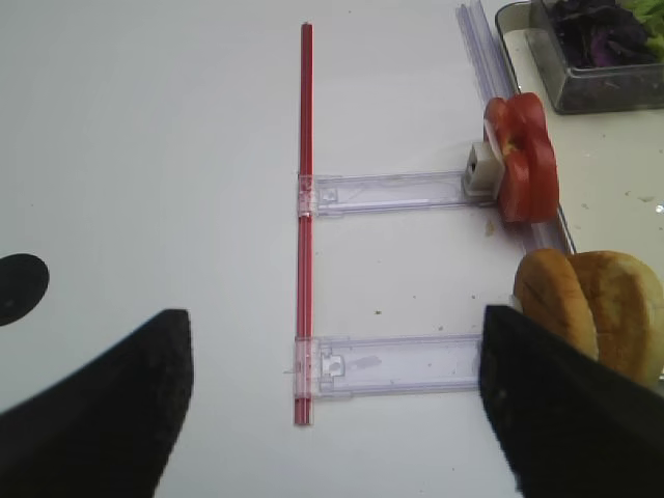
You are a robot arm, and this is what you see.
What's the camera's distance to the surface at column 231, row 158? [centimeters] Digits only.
44.0
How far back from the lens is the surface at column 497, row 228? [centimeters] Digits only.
38.3
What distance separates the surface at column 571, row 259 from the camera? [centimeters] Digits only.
30.6
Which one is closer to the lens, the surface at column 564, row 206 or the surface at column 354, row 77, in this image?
surface at column 564, row 206
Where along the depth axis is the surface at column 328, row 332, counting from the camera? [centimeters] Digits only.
34.7
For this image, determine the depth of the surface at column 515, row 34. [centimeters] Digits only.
50.0
